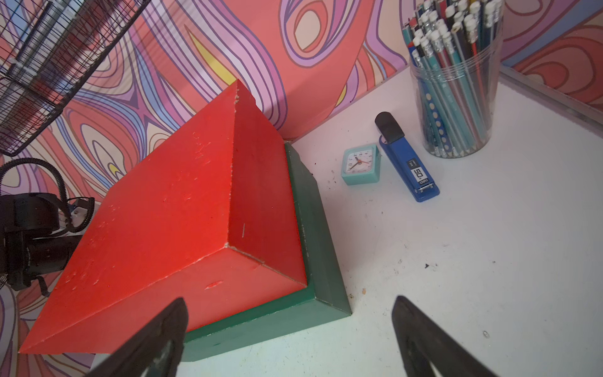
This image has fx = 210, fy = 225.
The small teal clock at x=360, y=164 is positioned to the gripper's right.
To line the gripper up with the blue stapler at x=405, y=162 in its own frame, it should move 170 mm to the right and 22 mm down.
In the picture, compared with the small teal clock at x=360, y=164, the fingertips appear lower.
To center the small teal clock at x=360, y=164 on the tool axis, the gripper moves 123 mm to the right and 48 mm down.
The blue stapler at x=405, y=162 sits 296 mm from the gripper's fingertips.
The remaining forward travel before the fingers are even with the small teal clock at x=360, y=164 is 303 mm.
